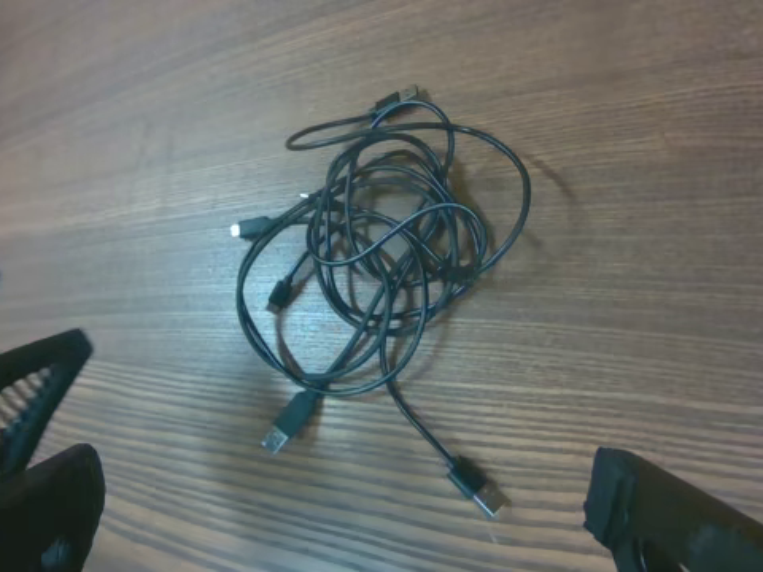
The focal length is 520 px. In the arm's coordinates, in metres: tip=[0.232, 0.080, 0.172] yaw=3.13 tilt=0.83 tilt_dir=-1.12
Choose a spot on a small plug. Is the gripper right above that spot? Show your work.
Small plug: at (466, 475)
Where the gripper would land: (521, 454)
Error right in the picture ≈ -0.026 m
Error up in the picture ≈ -0.010 m
Picture right, in the arm's axes = (cos(yaw), sin(yaw)) = (cos(3.13), sin(3.13)) = (-1.000, 0.012)
Picture up, in the arm's axes = (-sin(yaw), cos(yaw)) = (-0.012, -1.000)
Move = error right * picture right + error up * picture up = -0.026 * (-1.000, 0.012) + (-0.010) * (-0.012, -1.000) = (0.026, 0.010) m
New position = tip + move = (0.232, 0.080) + (0.026, 0.010) = (0.258, 0.090) m
Distance to move = sqrt(0.026^2 + 0.010^2) = 0.028 m
Lined up (within 0.02 m)? 0.028 >= 0.02, so no
